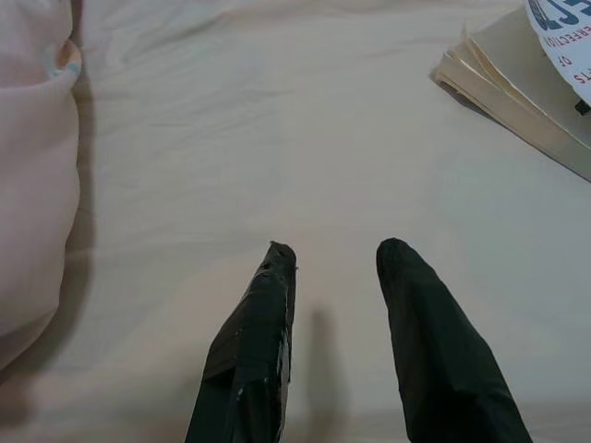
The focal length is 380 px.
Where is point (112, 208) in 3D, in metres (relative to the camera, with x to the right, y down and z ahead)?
(-0.120, -0.011, 0.241)

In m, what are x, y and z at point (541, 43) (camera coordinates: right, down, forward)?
(0.142, -0.106, 0.220)

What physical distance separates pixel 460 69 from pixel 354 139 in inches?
3.87

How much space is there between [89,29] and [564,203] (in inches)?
16.27

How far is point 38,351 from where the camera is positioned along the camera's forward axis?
0.640ft

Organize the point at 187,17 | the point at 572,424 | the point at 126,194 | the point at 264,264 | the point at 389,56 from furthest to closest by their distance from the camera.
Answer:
the point at 187,17 > the point at 389,56 > the point at 126,194 > the point at 572,424 > the point at 264,264

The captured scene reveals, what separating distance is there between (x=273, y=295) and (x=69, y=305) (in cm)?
18.1

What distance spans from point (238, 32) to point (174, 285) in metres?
0.243

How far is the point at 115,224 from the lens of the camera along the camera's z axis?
0.766 ft

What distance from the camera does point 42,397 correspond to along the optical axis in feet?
0.610

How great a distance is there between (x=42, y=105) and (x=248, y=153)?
118 mm

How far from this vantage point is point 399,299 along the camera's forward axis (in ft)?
0.282

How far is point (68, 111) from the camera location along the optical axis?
216 millimetres

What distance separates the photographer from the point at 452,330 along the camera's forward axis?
69 millimetres

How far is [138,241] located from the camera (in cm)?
22.7

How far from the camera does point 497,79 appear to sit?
25.3 centimetres

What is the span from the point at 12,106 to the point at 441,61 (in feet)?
0.890

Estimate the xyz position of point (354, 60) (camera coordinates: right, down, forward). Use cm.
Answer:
(4.4, -13.3, 30.4)

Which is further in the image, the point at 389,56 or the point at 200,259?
the point at 389,56

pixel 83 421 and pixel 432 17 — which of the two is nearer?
pixel 83 421

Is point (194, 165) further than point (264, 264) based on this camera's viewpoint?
Yes

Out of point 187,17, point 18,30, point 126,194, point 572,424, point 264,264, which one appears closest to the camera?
point 264,264

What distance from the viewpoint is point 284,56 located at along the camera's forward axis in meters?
0.313
